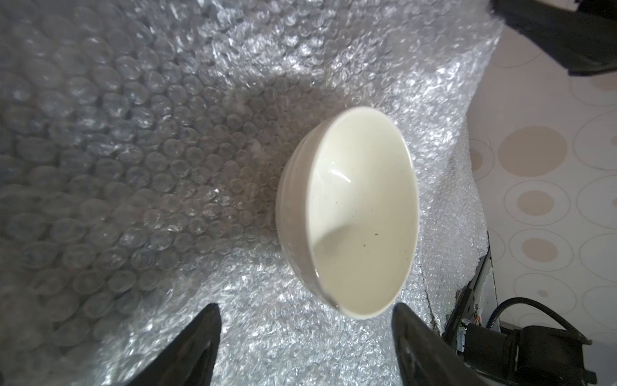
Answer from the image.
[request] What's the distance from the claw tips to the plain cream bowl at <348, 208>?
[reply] Around 10.4 cm
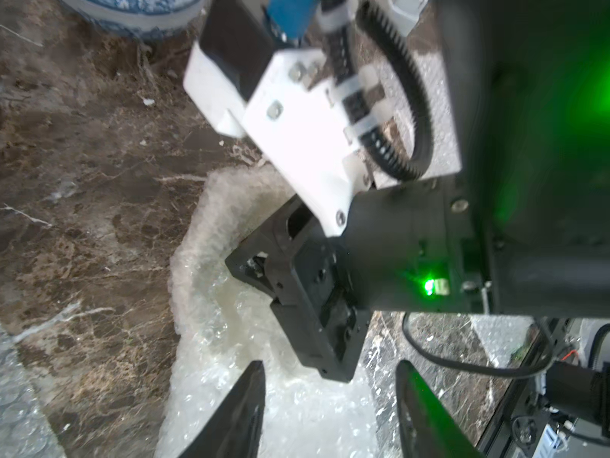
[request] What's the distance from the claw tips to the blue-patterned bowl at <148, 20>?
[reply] Around 21.3 cm
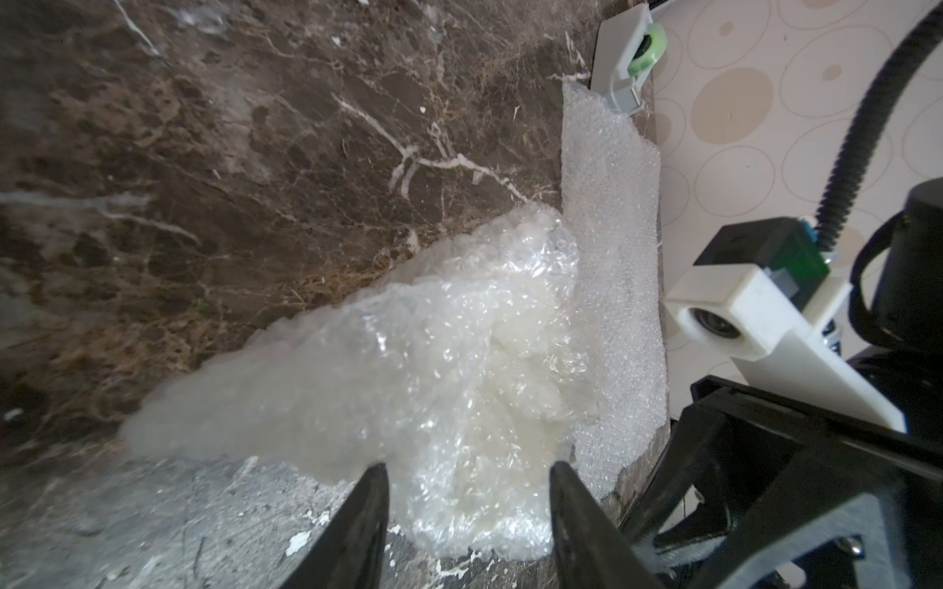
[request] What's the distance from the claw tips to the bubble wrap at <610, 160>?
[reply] Around 40.1 cm
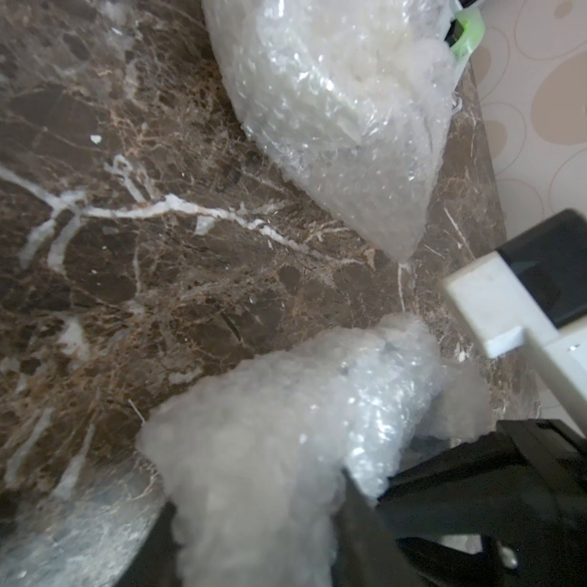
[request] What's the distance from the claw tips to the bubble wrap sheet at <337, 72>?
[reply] Around 14.1 cm
